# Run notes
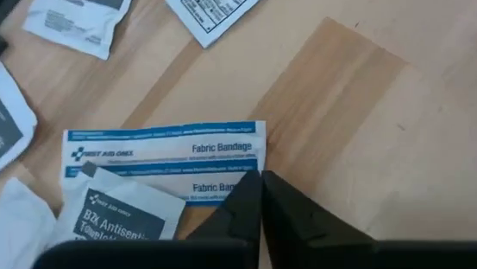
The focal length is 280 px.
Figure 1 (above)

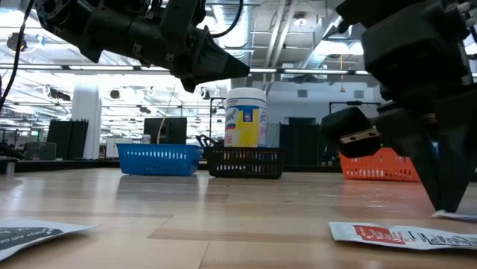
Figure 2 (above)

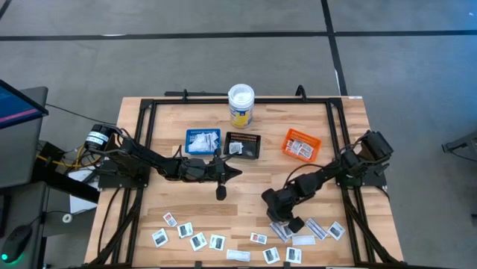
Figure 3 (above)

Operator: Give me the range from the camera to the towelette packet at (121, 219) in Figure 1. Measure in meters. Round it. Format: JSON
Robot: {"value_m": 0.11}
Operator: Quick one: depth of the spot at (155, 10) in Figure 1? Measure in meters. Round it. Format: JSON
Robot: {"value_m": 0.13}
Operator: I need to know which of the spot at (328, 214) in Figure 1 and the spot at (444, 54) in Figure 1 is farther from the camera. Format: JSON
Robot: {"value": "spot at (444, 54) in Figure 1"}
